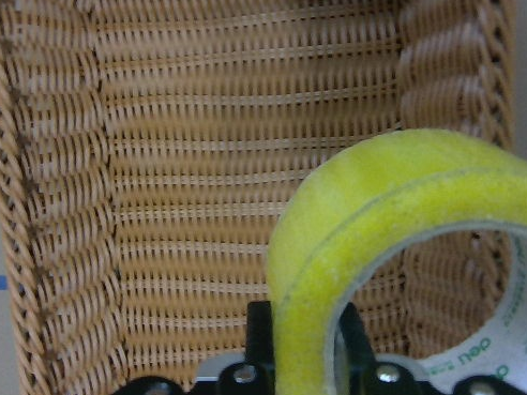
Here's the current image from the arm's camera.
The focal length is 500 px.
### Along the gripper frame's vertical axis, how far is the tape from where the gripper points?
5.2 centimetres up.

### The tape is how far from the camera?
~12.7 centimetres.

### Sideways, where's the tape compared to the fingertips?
2.3 centimetres right.

